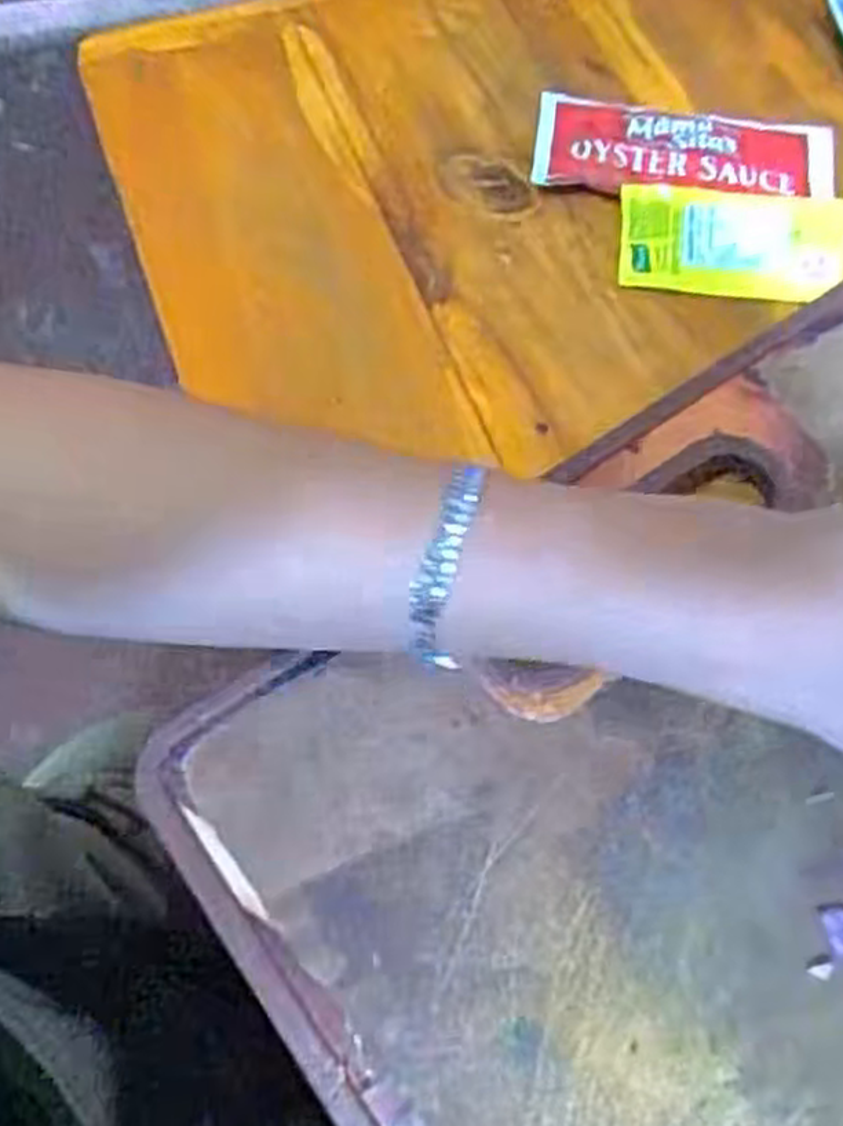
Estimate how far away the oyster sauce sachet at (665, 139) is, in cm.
39.8
